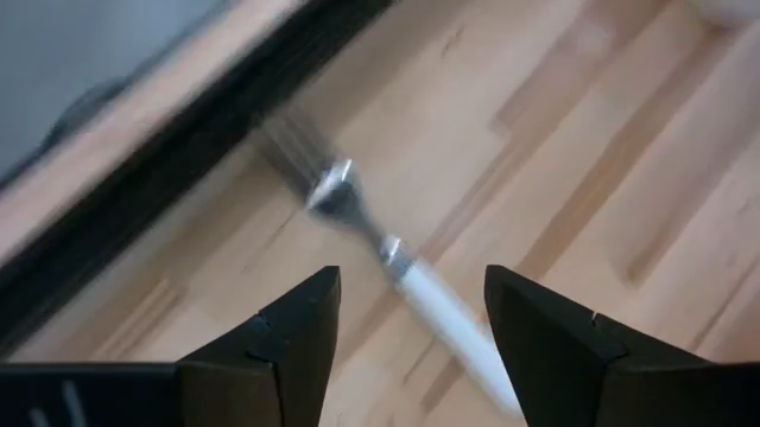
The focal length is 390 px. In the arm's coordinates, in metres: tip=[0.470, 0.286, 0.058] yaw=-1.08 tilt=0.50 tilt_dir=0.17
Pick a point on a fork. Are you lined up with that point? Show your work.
Fork: pixel (358, 225)
Going straight down, the gripper lands at: (386, 277)
Error right in the image ≈ -0.012 m
Error up in the image ≈ 0.021 m
Image right, in the arm's axes = (cos(yaw), sin(yaw)) = (cos(-1.08), sin(-1.08)) = (0.471, -0.882)
Image up, in the arm's axes = (-sin(yaw), cos(yaw)) = (0.882, 0.471)
Move = error right · image right + error up · image up = -0.012 · (0.471, -0.882) + 0.021 · (0.882, 0.471) = (0.013, 0.020) m
Target = tip + move = (0.470, 0.286) + (0.013, 0.020) = (0.483, 0.306) m
Length of the move = √(0.013² + 0.020²) = 0.024 m
Lined up (within 0.02 m)? 0.024 ≥ 0.02, so no
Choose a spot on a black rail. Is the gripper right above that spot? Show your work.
Black rail: pixel (179, 178)
Going straight down, the gripper lands at: (386, 277)
Error right in the image ≈ -0.079 m
Error up in the image ≈ 0.038 m
Image right, in the arm's axes = (cos(yaw), sin(yaw)) = (cos(-1.08), sin(-1.08)) = (0.471, -0.882)
Image up, in the arm's axes = (-sin(yaw), cos(yaw)) = (0.882, 0.471)
Move = error right · image right + error up · image up = -0.079 · (0.471, -0.882) + 0.038 · (0.882, 0.471) = (-0.004, 0.088) m
Target = tip + move = (0.470, 0.286) + (-0.004, 0.088) = (0.466, 0.374) m
Length of the move = √((-0.004)² + 0.088²) = 0.088 m
Lined up (within 0.02 m)? 0.088 ≥ 0.02, so no
